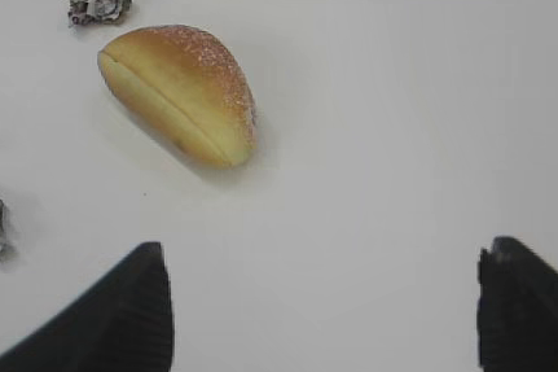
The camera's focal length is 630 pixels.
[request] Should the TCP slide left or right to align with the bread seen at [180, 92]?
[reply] left
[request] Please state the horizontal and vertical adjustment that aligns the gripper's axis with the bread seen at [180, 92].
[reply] left by 77 millimetres and down by 59 millimetres
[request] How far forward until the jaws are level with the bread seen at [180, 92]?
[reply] 239 millimetres
